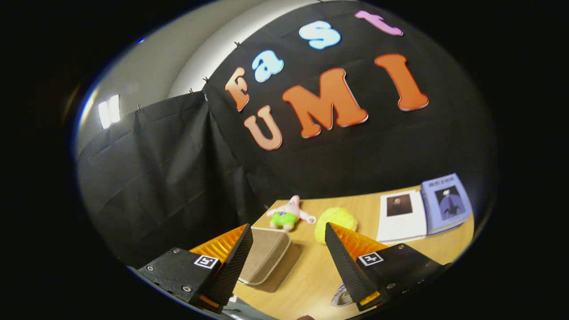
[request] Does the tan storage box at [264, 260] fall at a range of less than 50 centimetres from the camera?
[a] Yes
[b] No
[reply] [a] Yes
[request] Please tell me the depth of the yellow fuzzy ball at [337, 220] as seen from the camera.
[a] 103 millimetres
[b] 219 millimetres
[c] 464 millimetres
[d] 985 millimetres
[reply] [c] 464 millimetres
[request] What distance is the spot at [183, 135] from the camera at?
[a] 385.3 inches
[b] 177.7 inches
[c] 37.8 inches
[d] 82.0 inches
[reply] [c] 37.8 inches
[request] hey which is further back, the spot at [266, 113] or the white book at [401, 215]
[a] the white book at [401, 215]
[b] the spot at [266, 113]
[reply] [b] the spot at [266, 113]
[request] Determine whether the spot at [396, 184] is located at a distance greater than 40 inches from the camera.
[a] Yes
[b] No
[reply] [b] No
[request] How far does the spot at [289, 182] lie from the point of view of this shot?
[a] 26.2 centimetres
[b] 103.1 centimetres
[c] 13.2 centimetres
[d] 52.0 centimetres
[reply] [b] 103.1 centimetres
